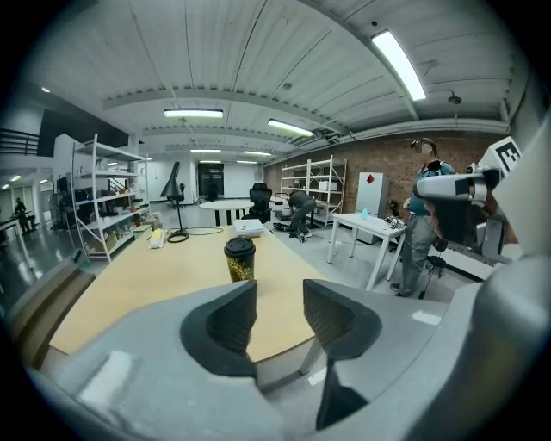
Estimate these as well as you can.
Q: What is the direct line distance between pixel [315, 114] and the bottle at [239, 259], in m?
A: 3.21 m or so.
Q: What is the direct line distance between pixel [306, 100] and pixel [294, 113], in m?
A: 0.34 m or so.
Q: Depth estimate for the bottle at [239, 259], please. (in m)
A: 0.34 m or so.
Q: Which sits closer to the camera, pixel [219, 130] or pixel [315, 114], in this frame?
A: Pixel [315, 114], I think.
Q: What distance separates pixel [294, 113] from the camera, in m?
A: Looks like 2.11 m.
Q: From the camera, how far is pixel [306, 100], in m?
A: 1.85 m from the camera.
